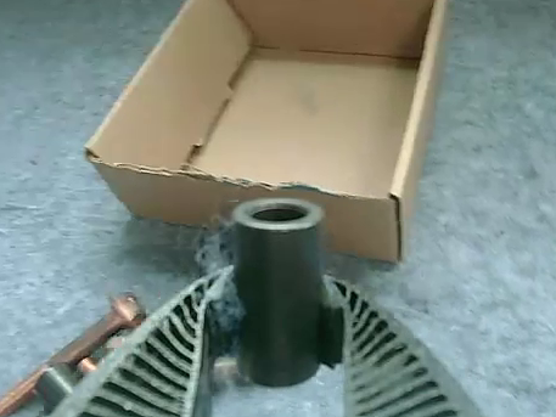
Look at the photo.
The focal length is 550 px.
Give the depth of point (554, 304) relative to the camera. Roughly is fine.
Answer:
About 9 inches
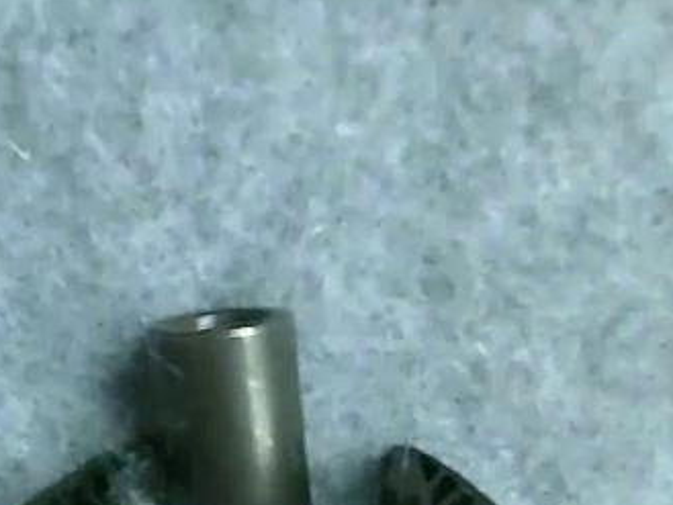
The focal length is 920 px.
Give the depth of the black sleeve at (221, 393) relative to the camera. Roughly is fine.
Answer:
About 4 inches
